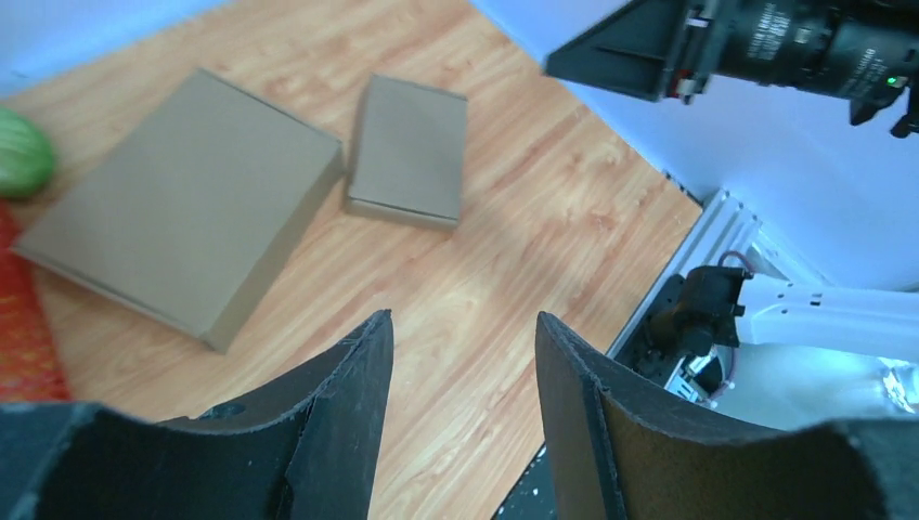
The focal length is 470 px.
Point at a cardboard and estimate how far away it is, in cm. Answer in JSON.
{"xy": [173, 232], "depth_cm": 44.8}
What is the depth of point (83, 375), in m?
0.438
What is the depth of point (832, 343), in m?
0.444
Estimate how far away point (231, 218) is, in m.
0.470
